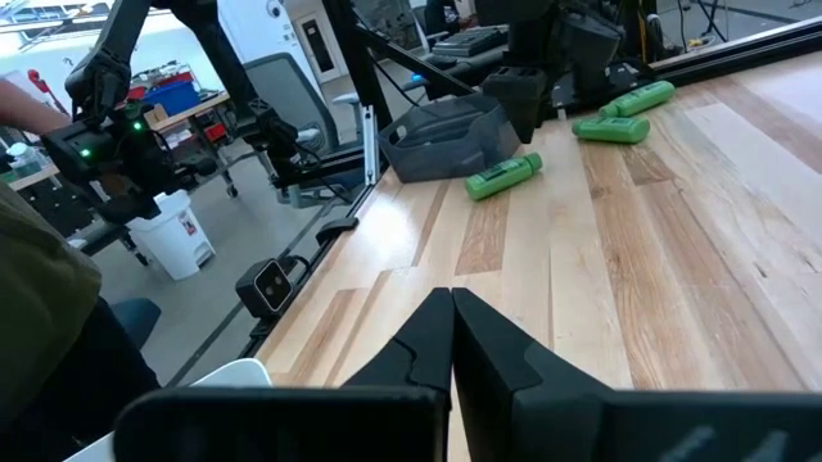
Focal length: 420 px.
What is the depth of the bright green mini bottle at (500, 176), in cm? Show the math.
Real size ≈ 10.2 cm
Endpoints: (468, 191), (540, 159)
Size in the image = √((540 - 468)² + (191 - 159)²) = 79 px
Distance = focal length · real size / size in the image = 420 · 10.2 / 79 = 54.2 cm
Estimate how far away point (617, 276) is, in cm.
32.8
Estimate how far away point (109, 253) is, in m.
3.760
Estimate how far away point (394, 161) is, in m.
0.653
